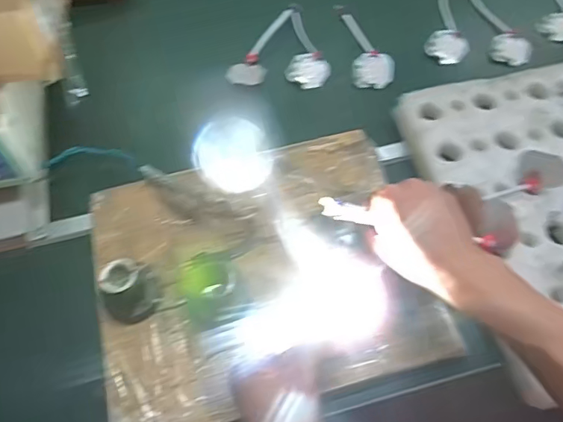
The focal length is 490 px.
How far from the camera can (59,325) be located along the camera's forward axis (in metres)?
0.633

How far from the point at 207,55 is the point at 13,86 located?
31.48 inches

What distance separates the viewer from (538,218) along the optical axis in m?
0.516

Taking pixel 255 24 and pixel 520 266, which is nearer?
pixel 520 266

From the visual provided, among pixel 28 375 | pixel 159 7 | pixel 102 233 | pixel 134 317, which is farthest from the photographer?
pixel 159 7

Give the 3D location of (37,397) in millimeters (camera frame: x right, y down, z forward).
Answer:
(-295, 227, 591)

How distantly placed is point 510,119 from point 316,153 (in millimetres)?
227

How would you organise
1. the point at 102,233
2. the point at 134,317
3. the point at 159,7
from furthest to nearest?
1. the point at 159,7
2. the point at 102,233
3. the point at 134,317

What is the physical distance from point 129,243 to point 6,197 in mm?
169

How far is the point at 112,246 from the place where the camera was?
51.7 centimetres

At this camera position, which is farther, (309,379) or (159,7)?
(159,7)

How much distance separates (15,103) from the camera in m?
0.500

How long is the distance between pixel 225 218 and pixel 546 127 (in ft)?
1.260

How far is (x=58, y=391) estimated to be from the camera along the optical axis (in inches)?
24.08

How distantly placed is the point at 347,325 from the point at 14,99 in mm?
411

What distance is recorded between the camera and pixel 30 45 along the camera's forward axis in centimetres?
47.0

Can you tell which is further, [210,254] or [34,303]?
[34,303]

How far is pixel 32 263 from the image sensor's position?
0.616m

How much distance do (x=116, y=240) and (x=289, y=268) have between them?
7.40 inches

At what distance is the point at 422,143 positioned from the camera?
0.568 meters

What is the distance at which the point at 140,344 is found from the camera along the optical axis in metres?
0.463

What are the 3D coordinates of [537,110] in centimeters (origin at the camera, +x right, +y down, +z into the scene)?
(30.0, -11.7, 57.0)

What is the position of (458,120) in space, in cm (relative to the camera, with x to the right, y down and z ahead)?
(20.6, -10.6, 57.0)
